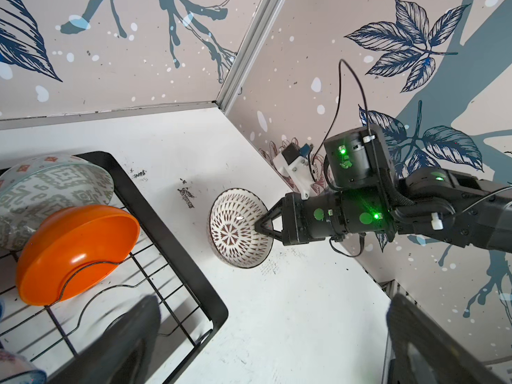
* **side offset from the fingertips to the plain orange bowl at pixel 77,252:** 223 mm left
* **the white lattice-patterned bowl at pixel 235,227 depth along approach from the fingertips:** 246 mm
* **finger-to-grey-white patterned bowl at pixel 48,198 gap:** 363 mm
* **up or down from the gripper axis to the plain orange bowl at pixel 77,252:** down
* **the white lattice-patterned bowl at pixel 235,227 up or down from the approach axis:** down
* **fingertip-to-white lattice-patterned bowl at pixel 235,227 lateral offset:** 56 mm left
